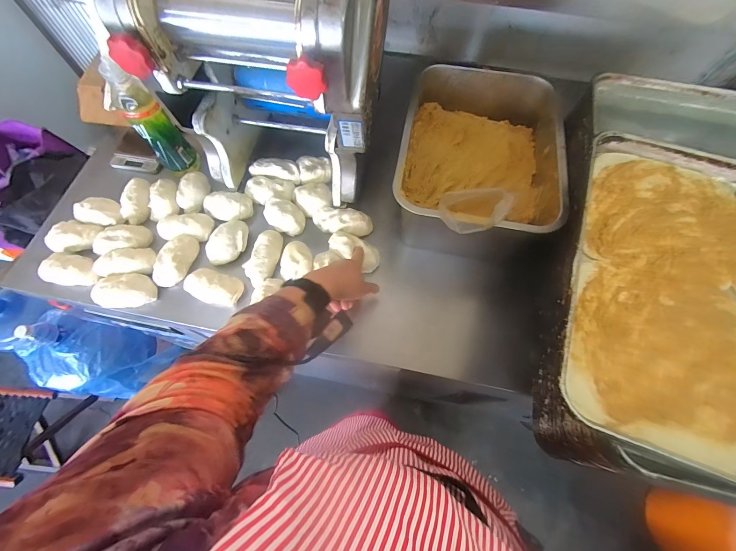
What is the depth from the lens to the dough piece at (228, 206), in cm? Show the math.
Edge pixels: (202, 206), (253, 206)
Actual size parallel to the image plane: about 9.9 cm
Size in the image = 253 - 202 = 51 px
Focal length: about 320 px
Depth = focal length * actual size / size in the image = 320 * 9.9 / 51 = 62.1 cm
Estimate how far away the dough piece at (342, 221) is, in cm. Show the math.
Edge pixels: (312, 217), (373, 225)
Actual size parallel to the image plane: about 11.8 cm
Size in the image = sqrt((373 - 312)^2 + (225 - 217)^2) = 62 px
Depth = focal length * actual size / size in the image = 320 * 11.8 / 62 = 60.9 cm
